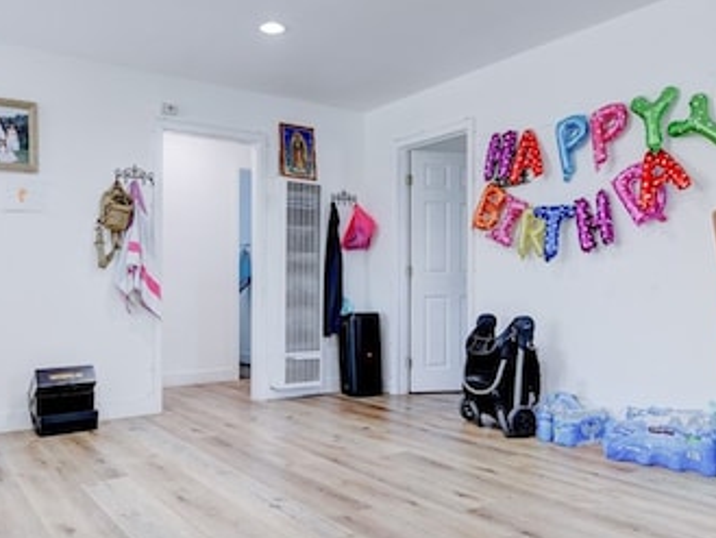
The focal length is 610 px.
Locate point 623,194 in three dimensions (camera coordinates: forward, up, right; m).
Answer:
(3.57, 0.41, 1.48)

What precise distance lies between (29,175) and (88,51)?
89 centimetres

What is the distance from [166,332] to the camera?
549cm

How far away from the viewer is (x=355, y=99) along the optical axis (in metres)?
5.17

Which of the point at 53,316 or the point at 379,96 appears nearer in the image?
the point at 53,316

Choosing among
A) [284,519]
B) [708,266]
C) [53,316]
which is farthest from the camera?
[53,316]

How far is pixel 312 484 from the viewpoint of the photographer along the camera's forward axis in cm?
276

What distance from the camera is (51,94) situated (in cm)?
396

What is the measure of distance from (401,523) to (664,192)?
2.29 metres

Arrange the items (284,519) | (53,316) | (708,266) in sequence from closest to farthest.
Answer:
1. (284,519)
2. (708,266)
3. (53,316)

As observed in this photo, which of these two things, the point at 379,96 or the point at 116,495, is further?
the point at 379,96

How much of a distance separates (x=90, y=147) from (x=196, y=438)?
82.3 inches

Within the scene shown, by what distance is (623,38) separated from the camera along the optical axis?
12.0 ft

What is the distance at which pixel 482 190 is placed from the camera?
443cm

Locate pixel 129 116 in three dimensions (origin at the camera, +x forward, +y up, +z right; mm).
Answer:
(4262, 1071, -1621)

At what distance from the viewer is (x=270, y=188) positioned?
5.00m

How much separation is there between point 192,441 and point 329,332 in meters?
1.94

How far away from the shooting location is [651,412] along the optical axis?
134 inches

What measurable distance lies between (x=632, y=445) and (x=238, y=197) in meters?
4.23

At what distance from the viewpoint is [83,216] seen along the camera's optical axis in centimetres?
404

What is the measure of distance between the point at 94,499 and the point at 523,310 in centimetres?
284

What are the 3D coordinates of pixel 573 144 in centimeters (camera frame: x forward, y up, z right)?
(381, 74, 128)

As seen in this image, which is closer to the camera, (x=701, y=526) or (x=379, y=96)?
(x=701, y=526)
